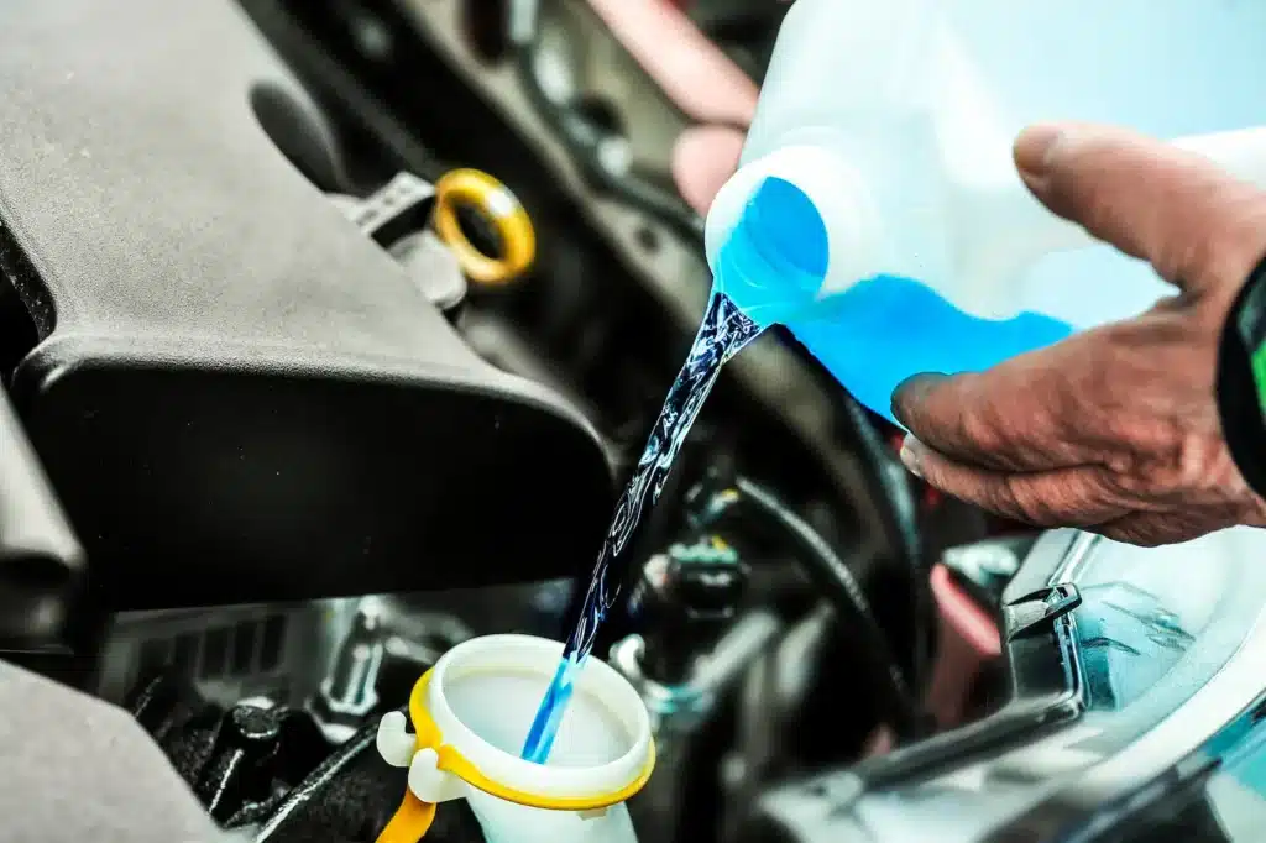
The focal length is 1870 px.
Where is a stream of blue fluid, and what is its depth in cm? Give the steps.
Position in the image: (639, 502)
Edge pixels: (529, 759), (727, 297)
Apparent size = √((727 - 529)² + (759 - 297)²) = 503 px
Actual size ≈ 13.9 cm
Depth = focal length · actual size / apparent size = 1870 · 13.9 / 503 = 51.7 cm
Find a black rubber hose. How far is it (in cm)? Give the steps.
Position in the image: (846, 610)
Edge pixels: (742, 477), (919, 733)
Apparent size = √((919 - 742)² + (733 - 477)²) = 311 px
Actual size ≈ 10.6 cm
Depth = focal length · actual size / apparent size = 1870 · 10.6 / 311 = 63.7 cm
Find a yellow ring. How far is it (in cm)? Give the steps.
Position in the image: (490, 785)
Edge pixels: (414, 732), (627, 800)
Apparent size = √((627 - 414)² + (800 - 732)²) = 224 px
Actual size ≈ 5.5 cm
Depth = focal length · actual size / apparent size = 1870 · 5.5 / 224 = 45.9 cm
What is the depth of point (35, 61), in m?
0.56
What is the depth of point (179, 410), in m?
0.47
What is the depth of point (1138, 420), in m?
0.43
